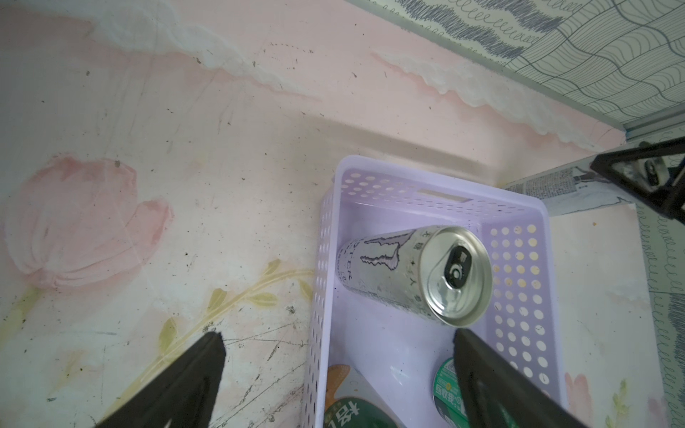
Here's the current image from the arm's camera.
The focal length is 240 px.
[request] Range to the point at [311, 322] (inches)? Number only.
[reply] 9
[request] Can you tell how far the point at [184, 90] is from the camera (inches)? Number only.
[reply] 10
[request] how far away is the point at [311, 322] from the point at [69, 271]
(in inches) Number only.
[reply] 8
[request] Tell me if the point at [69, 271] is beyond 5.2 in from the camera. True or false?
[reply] True
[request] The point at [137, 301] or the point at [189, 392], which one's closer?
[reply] point at [189, 392]
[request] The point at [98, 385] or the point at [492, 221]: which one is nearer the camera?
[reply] point at [98, 385]
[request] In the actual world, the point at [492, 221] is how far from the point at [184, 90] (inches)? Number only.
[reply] 16
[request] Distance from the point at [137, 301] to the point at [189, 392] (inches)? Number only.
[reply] 7
